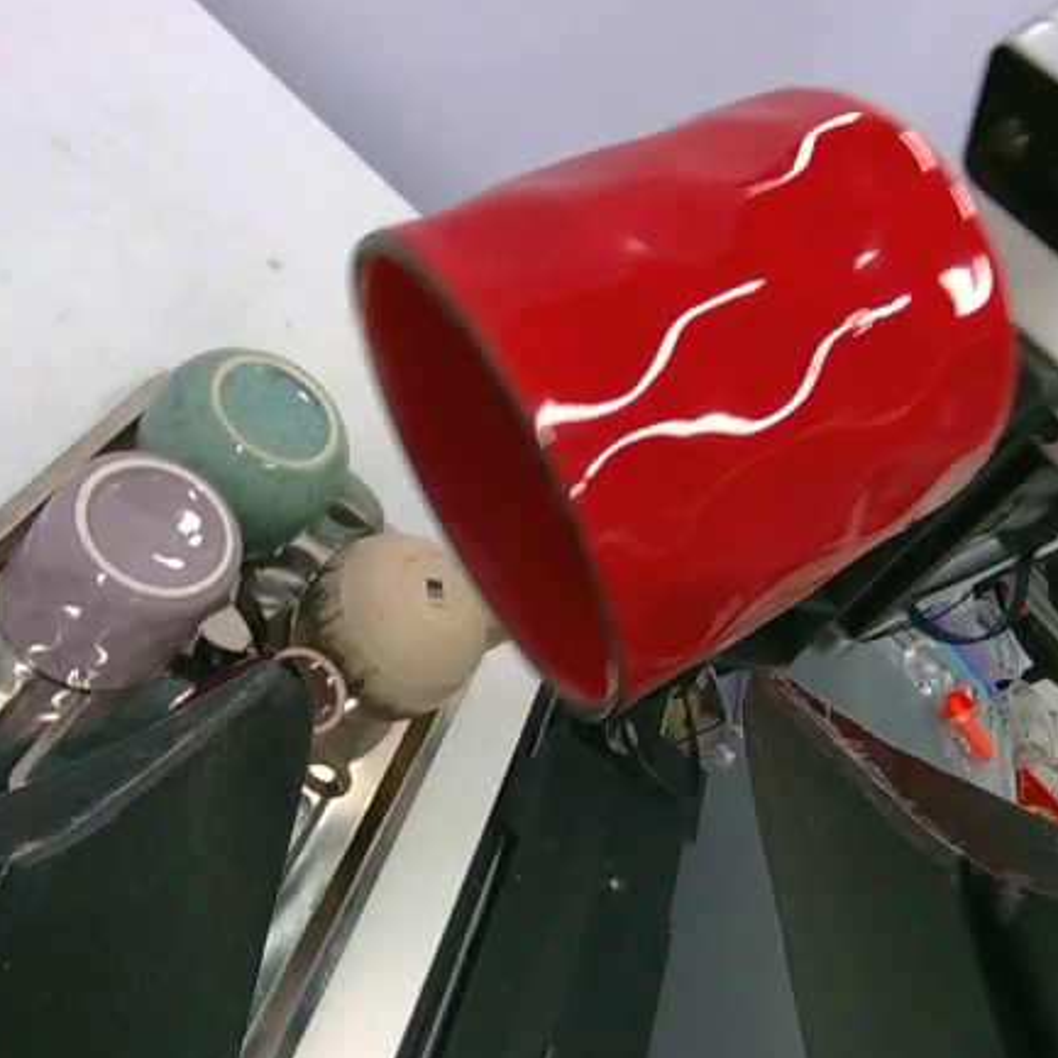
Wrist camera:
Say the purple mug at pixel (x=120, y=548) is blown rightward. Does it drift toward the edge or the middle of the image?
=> the middle
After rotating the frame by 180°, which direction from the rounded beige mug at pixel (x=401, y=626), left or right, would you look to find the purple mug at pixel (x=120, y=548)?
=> right
